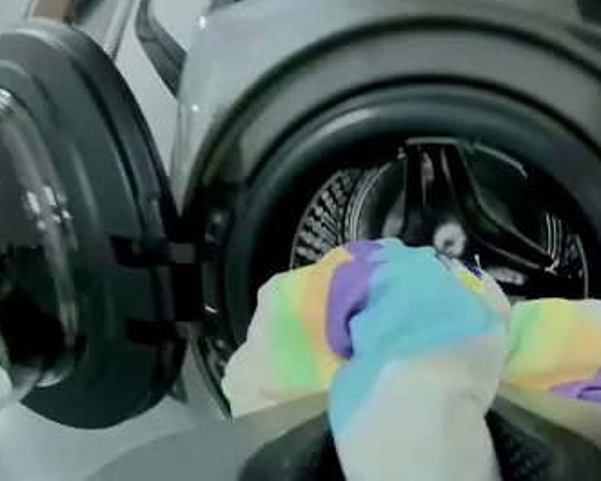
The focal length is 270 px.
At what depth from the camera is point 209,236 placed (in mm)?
280

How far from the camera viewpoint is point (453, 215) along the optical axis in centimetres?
55.2

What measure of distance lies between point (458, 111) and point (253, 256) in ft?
0.70

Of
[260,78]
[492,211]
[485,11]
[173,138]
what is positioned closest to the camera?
[485,11]

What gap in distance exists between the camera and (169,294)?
0.908ft

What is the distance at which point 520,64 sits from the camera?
0.11m

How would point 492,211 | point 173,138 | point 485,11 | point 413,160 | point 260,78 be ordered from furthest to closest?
1. point 413,160
2. point 492,211
3. point 173,138
4. point 260,78
5. point 485,11

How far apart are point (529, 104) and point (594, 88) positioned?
0.04 m

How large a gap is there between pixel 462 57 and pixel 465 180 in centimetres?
45.4

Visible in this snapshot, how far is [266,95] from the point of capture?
0.22 m

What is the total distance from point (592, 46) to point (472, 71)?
0.266 ft

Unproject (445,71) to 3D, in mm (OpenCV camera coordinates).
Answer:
(84, -111, 141)

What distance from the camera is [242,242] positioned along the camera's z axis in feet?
0.88

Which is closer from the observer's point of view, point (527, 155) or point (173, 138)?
point (527, 155)

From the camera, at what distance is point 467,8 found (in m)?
0.12

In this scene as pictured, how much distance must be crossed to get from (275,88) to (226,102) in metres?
0.05

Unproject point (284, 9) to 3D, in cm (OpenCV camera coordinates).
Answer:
(-2.8, -18.4, 19.4)

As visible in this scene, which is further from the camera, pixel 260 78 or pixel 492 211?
pixel 492 211

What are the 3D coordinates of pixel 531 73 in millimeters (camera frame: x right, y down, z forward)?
(128, -106, 108)

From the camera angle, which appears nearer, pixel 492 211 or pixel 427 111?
pixel 427 111

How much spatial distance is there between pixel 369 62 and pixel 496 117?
0.09 metres

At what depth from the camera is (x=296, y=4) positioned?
18.7cm

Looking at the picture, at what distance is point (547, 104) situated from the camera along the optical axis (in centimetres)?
10.8
